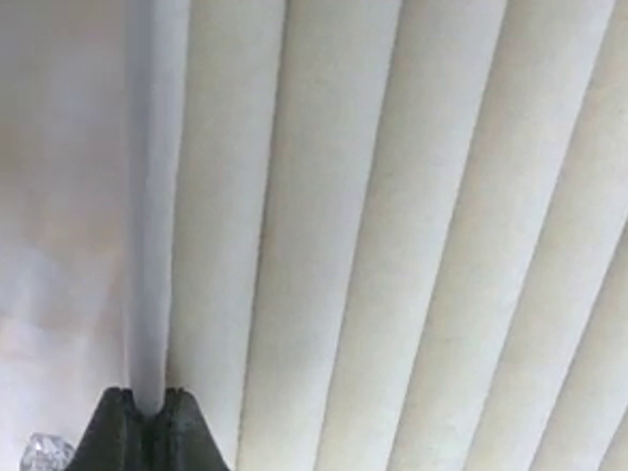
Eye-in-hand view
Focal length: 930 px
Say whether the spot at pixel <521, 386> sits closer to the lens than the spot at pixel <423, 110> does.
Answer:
nope
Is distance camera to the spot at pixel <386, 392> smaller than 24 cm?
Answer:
yep
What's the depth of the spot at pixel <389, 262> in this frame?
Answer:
16.0 cm
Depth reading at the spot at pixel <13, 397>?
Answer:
18.6 cm
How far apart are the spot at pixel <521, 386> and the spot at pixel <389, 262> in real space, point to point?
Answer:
4.1 cm
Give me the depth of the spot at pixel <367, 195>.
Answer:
15.3 cm
